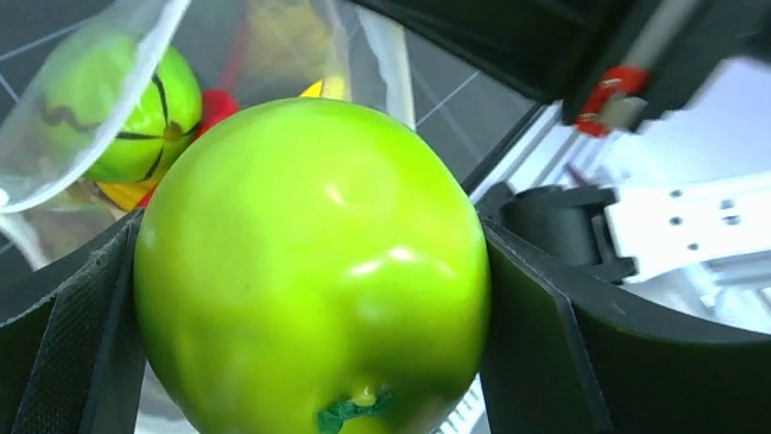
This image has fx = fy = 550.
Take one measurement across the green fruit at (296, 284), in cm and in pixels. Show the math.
True span ≈ 6.7 cm
Edges: (135, 284), (488, 284)
Span in the image = 488 − 135 = 353 px
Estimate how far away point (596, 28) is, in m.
0.131
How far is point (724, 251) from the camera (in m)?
0.330
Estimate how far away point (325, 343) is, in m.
0.087
